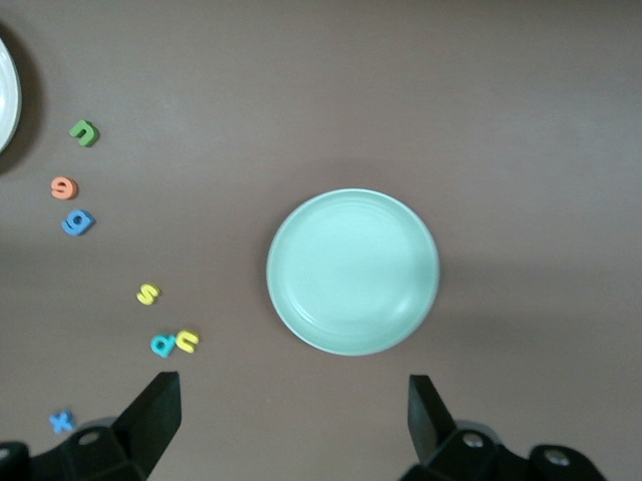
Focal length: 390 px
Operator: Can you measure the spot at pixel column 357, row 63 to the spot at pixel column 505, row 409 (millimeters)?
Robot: 472 mm.
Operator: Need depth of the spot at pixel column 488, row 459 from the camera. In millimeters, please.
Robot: 97 mm.
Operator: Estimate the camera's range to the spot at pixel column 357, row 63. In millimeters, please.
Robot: 443 mm.
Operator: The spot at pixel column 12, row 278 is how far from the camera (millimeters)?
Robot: 481 mm.
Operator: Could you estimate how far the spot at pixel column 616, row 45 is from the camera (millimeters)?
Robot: 440 mm.
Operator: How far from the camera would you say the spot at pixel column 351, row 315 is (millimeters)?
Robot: 481 mm.
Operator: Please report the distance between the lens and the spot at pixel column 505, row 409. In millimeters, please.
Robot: 504 mm.
